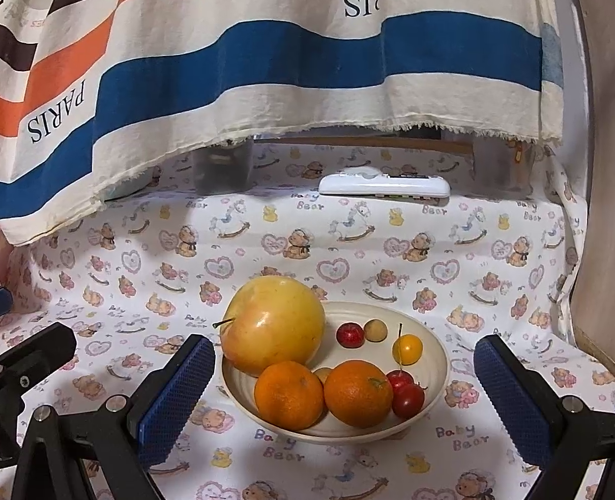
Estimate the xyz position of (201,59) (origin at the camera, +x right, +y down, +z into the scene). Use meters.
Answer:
(-0.115, -0.192, 0.264)

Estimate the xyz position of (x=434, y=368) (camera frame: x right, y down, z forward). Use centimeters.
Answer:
(10.5, 10.1, 23.7)

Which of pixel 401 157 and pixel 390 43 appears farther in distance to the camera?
pixel 401 157

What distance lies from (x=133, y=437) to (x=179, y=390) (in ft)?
0.080

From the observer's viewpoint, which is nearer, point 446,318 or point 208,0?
point 208,0

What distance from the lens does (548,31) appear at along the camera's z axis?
179 mm

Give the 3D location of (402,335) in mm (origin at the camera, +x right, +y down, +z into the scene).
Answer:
(94, 86, 295)

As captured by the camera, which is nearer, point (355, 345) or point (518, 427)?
point (518, 427)

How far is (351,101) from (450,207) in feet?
0.555

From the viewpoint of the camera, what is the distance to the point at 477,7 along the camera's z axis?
187 millimetres

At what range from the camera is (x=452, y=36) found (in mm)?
208

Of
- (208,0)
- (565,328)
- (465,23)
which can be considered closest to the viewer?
(465,23)

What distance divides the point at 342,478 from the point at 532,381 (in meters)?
0.151

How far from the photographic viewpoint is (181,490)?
144 mm

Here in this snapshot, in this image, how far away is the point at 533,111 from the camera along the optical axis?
0.217 m

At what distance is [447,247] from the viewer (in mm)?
325

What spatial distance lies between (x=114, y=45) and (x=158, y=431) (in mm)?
330

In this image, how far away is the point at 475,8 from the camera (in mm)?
188

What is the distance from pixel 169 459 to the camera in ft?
0.553

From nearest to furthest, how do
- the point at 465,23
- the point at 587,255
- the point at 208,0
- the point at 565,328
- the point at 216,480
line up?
the point at 216,480, the point at 465,23, the point at 208,0, the point at 587,255, the point at 565,328

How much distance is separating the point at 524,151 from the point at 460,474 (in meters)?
0.339

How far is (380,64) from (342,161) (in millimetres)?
157

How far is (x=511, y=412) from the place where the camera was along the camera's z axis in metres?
0.067
